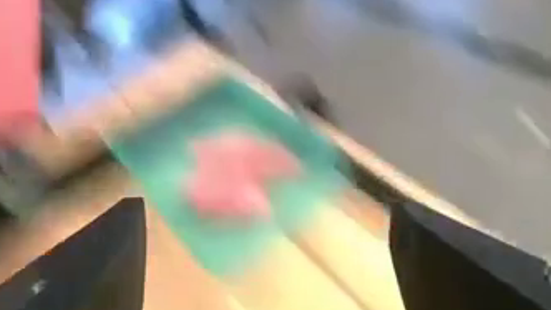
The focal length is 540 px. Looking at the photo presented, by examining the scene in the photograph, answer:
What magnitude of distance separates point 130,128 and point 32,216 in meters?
0.169

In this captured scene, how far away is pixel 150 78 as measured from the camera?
0.865 meters

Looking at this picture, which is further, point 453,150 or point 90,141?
point 453,150

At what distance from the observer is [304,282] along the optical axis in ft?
1.738

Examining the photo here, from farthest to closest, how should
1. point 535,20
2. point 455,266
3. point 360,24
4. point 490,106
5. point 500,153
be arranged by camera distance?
point 360,24 > point 535,20 > point 490,106 > point 500,153 > point 455,266

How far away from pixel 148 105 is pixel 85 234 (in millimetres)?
750

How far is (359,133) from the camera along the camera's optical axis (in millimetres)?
1985

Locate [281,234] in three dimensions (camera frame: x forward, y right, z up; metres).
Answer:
(0.579, 0.005, -0.084)

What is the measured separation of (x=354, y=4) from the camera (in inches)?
106.61

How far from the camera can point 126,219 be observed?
9.1cm

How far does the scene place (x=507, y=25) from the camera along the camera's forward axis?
2.314m

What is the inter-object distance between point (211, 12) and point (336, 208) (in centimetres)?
255.3

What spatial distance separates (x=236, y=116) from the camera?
73.9cm

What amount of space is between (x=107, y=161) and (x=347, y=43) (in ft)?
6.208

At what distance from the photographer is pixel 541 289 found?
0.074 meters

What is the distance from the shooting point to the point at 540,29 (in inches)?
88.47

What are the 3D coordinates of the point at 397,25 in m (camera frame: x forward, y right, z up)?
(2.476, 0.549, 0.592)

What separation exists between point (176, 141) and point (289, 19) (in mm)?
2121

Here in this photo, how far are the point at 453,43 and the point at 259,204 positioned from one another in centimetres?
191.2

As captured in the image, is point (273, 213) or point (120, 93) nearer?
point (273, 213)

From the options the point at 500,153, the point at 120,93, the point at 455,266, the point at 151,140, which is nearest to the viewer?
the point at 455,266

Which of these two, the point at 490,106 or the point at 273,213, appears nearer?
the point at 273,213

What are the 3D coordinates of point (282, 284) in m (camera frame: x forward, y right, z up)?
(0.533, 0.006, -0.125)
